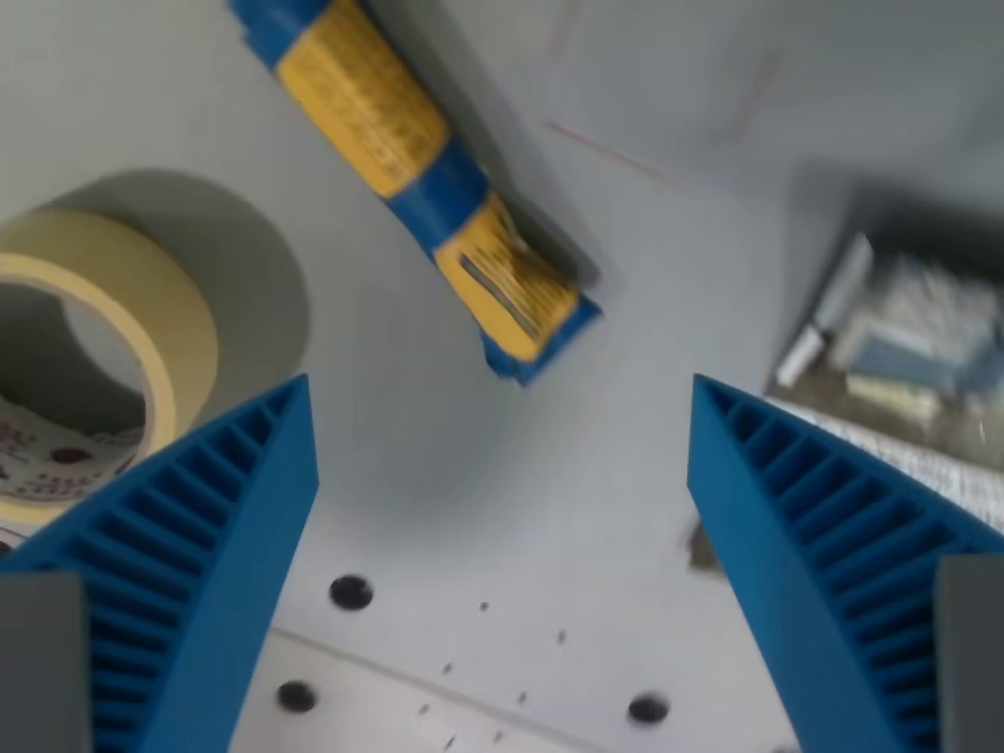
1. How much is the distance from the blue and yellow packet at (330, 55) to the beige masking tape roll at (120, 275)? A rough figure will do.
4 inches.
